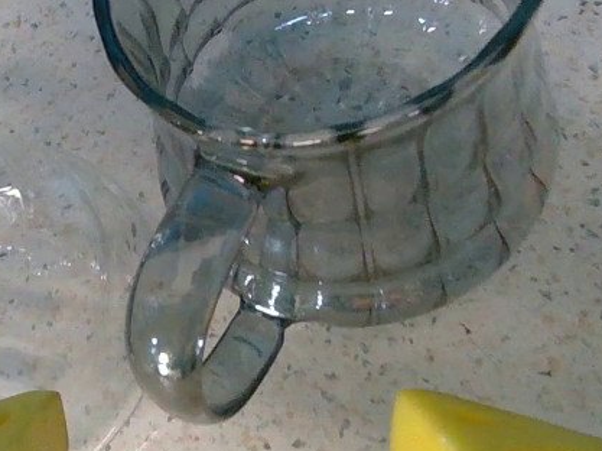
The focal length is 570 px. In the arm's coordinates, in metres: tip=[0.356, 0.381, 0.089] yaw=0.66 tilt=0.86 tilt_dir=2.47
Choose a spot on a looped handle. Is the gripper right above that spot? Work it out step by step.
Looped handle: at (181, 281)
Where the gripper would land: (299, 424)
Error right in the picture ≈ -0.006 m
Error up in the picture ≈ 0.023 m
Picture right, in the arm's axes = (cos(yaw), sin(yaw)) = (cos(0.66), sin(0.66)) = (0.790, 0.613)
Picture up, in the arm's axes = (-sin(yaw), cos(yaw)) = (-0.613, 0.790)
Move = error right × picture right + error up × picture up = -0.006 × (0.790, 0.613) + 0.023 × (-0.613, 0.790) = (-0.019, 0.014) m
Target = tip + move = (0.356, 0.381) + (-0.019, 0.014) = (0.337, 0.395) m
Length of the move = √((-0.019)² + 0.014²) = 0.024 m
Lined up (within 0.02 m)? 0.024 ≥ 0.02, so no
